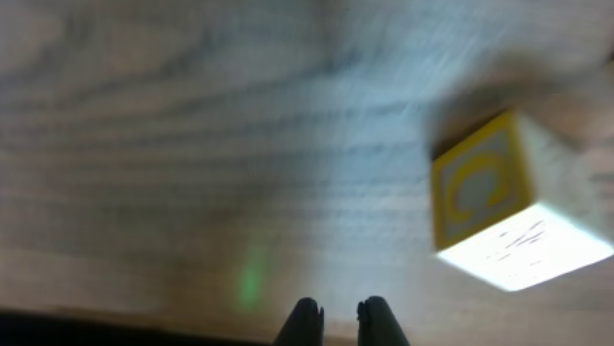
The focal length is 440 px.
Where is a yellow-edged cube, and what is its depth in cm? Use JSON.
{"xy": [518, 223], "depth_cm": 9.6}
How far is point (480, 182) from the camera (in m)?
0.106
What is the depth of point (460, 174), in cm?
11.3
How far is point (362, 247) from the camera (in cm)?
16.6
